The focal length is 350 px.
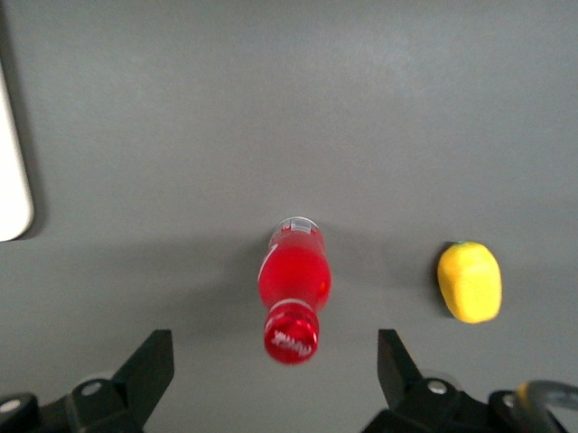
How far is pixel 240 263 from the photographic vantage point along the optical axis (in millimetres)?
346

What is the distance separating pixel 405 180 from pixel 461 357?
0.646ft

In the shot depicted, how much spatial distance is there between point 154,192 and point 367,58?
23.4cm

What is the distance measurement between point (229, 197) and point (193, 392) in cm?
21.7

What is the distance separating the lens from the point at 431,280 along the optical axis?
0.35 meters

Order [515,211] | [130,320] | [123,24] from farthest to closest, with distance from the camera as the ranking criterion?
[130,320]
[515,211]
[123,24]

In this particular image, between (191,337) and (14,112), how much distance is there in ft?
0.90

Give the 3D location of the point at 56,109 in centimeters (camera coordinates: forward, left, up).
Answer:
(32.2, 22.1, 10.1)

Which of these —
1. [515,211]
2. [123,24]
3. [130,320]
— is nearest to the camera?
[123,24]

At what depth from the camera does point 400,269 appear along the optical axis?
345 millimetres

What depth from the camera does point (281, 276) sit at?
0.20 meters

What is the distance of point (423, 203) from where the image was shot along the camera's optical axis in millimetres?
334

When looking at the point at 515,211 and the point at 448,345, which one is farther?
the point at 448,345

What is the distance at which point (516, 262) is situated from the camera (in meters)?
0.34

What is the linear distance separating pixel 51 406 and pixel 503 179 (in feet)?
1.20

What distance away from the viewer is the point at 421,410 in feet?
0.28

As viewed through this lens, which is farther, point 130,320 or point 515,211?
point 130,320

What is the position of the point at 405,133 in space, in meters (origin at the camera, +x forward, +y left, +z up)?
(0.323, -0.104, 0.077)

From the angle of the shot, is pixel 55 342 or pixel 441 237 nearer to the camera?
pixel 441 237

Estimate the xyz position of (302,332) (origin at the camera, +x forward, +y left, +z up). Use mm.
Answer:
(149, -4, -50)

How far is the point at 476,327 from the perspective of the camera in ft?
1.17

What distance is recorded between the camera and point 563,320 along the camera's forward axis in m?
0.35

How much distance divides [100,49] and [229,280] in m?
0.25
